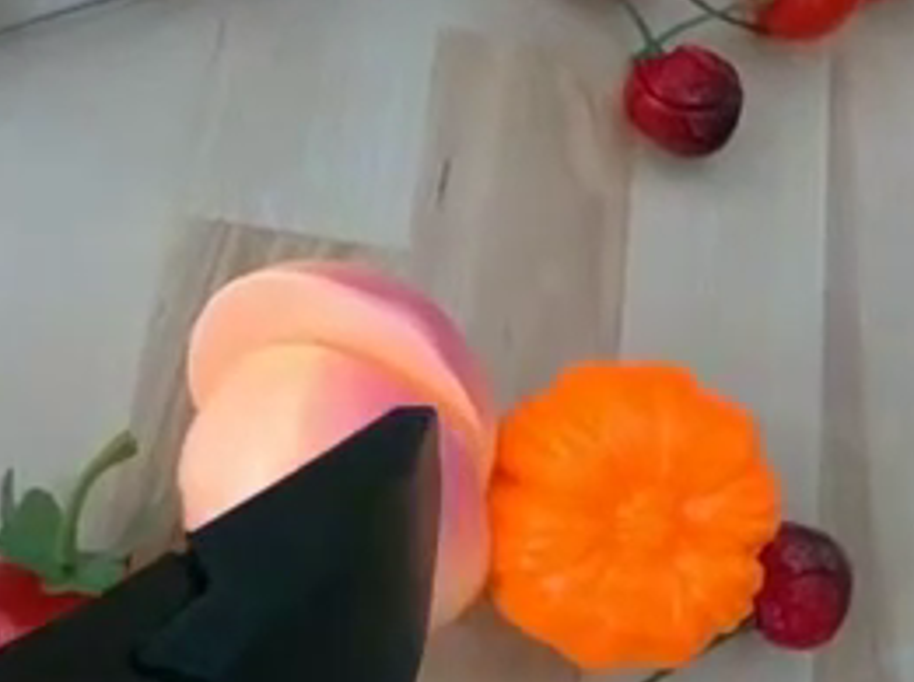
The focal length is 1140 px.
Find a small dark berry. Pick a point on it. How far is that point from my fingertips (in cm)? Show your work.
Where the fingertips would meet: at (692, 458), depth ≈ 11.0 cm
Small dark berry: at (800, 589), depth ≈ 20.0 cm
Forward = object depth − fingertip depth = 20.0 − 11.0 = 9.0 cm
Right of the fingertips ≈ 2.7 cm
Down from the fingertips ≈ 3.9 cm
Distance = √(forward² + right² + down²) = √(9.0² + 2.7² + 3.9²) = 10.2 cm
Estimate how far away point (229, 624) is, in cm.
6.4
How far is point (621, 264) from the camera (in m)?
0.227
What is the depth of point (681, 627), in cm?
17.9
